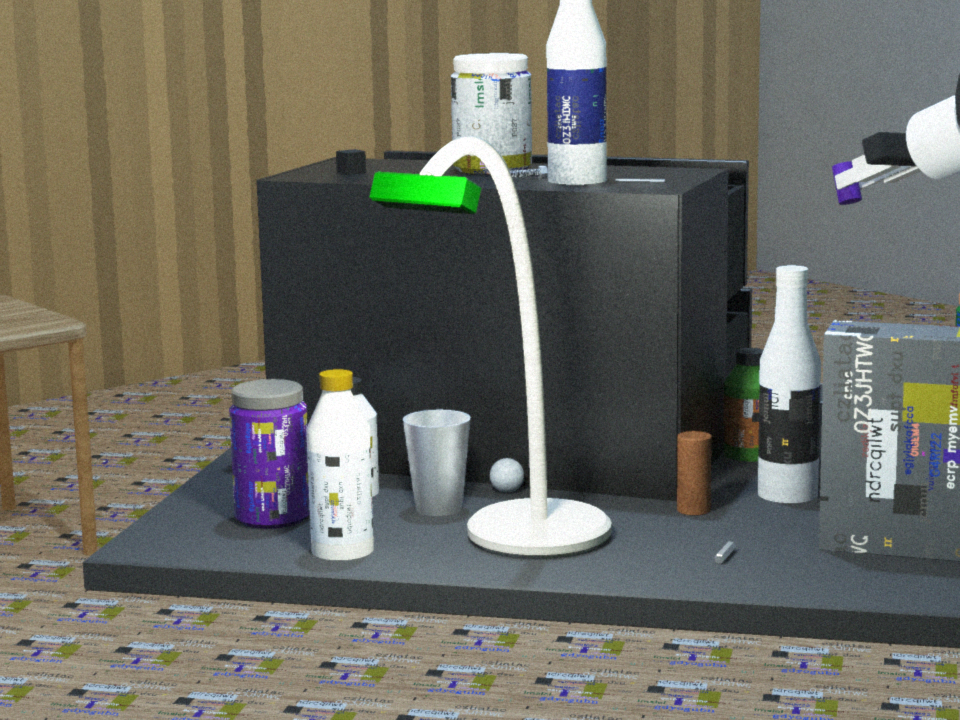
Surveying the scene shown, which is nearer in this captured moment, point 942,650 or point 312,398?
point 312,398

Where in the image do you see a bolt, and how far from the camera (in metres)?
(532, 172), 1.929 metres

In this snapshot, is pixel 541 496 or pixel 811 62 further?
pixel 811 62

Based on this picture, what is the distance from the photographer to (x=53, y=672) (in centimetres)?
310.3

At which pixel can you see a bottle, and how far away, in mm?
(339, 472), 1703 mm

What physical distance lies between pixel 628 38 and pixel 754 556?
437.2cm

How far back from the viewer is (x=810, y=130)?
20.205 feet

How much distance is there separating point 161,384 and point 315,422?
3384 millimetres

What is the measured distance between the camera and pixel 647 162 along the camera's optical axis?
7.002 ft

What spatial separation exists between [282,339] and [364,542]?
342 millimetres

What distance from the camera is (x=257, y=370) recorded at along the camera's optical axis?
5.15m

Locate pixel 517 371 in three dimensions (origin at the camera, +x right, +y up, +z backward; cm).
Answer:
(3.8, -1.2, -190.4)

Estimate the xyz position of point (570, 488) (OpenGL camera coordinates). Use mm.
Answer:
(92, -131, -1912)

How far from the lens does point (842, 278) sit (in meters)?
6.15

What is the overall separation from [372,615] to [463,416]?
153.2 centimetres

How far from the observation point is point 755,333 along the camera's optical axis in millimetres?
5478

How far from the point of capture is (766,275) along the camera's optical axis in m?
6.34

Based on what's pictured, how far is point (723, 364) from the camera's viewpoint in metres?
2.02

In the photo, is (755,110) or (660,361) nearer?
(660,361)
